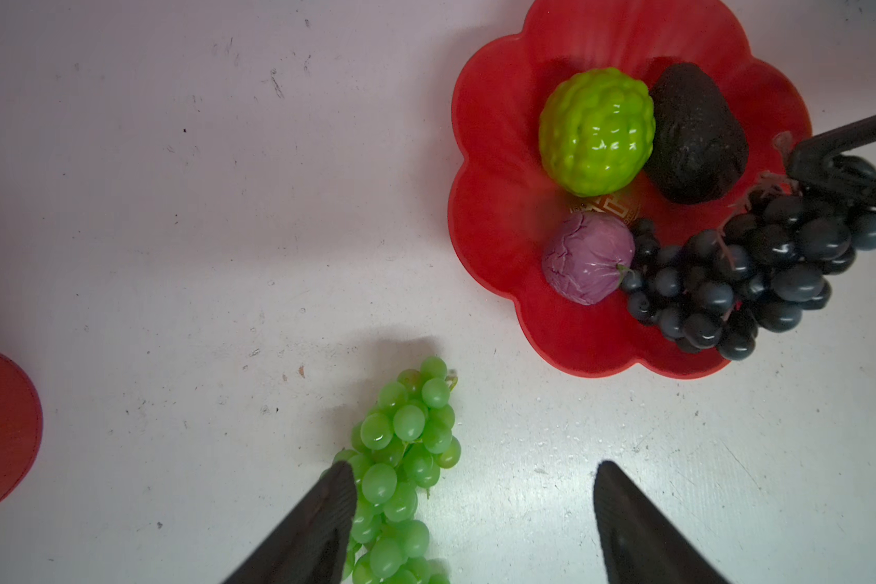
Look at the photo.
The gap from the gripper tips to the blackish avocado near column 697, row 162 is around 240 mm.
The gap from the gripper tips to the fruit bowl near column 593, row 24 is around 284 mm.
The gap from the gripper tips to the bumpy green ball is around 205 mm.
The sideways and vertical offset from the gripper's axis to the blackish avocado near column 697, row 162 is 151 mm to the right and 52 mm up.
